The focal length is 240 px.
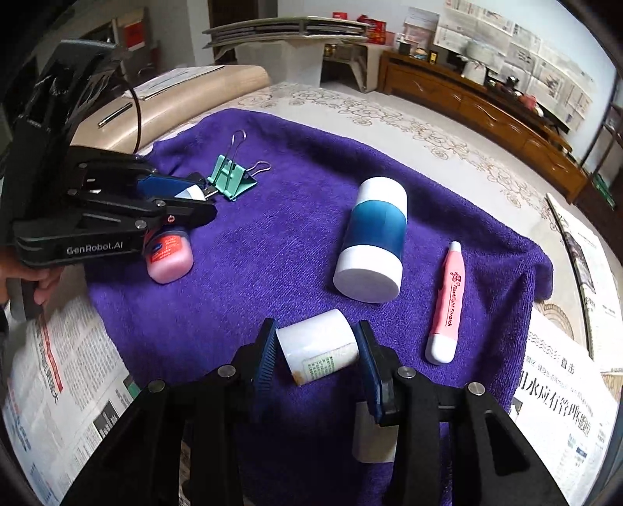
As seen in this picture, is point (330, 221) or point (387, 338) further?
point (330, 221)

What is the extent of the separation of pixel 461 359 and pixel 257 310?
0.412ft

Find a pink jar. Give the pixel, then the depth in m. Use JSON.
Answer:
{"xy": [169, 255], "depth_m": 0.129}

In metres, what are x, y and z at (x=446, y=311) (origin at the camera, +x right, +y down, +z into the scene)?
(0.075, 0.026, 0.122)

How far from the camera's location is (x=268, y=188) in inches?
7.33

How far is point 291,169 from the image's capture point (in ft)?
0.659

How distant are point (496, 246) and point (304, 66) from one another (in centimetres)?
151.3

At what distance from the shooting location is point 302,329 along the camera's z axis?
102 mm

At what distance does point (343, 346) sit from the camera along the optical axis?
0.324 ft

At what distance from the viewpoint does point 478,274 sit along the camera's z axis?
144mm

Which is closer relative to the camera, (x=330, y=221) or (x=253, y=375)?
(x=253, y=375)

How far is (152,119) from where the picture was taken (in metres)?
0.248

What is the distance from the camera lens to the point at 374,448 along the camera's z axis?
0.254ft

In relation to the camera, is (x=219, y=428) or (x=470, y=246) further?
(x=470, y=246)

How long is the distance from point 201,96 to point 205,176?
0.773 ft

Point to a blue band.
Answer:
[372, 239]

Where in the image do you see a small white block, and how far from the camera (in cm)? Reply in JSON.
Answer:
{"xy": [376, 436], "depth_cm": 8.0}

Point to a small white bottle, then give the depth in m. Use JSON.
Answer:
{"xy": [319, 346], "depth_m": 0.097}

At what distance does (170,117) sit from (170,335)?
0.340m

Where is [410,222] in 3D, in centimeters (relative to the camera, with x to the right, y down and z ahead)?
(7.2, -3.3, 17.2)

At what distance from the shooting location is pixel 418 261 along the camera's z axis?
0.152 m
